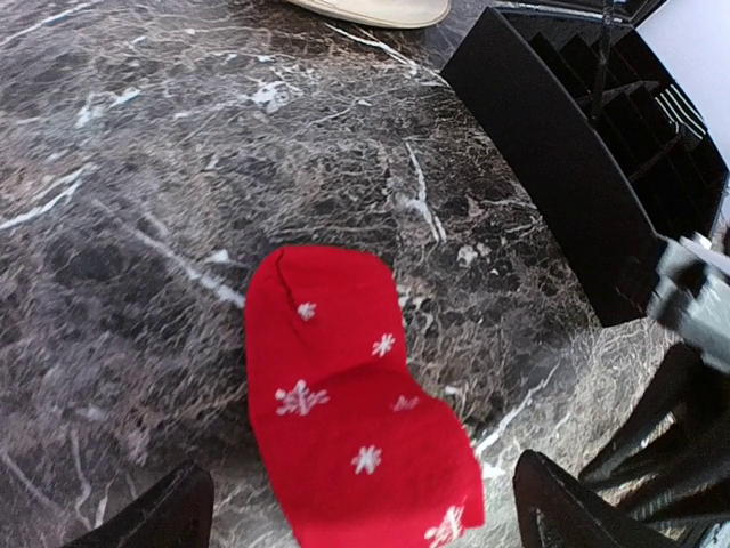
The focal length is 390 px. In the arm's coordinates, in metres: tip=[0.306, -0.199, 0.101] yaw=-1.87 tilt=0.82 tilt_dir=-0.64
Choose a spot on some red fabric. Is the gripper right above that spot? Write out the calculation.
Red fabric: pixel (335, 396)
Spot straight below the gripper: (311, 455)
Gap right in the image ≈ 0.014 m
Gap up in the image ≈ 0.024 m
Image right, in the arm's axes = (cos(yaw), sin(yaw)) = (cos(-1.87), sin(-1.87)) = (-0.295, -0.956)
Image up, in the arm's axes = (-sin(yaw), cos(yaw)) = (0.956, -0.295)
Move = gap right × image right + gap up × image up = 0.014 × (-0.295, -0.956) + 0.024 × (0.956, -0.295) = (0.019, -0.020) m
Target = tip + move = (0.306, -0.199) + (0.019, -0.020) = (0.325, -0.219) m
Distance to move = √(0.019² + (-0.020)²) = 0.028 m
Lined up (within 0.02 m)? 0.028 ≥ 0.02, so no
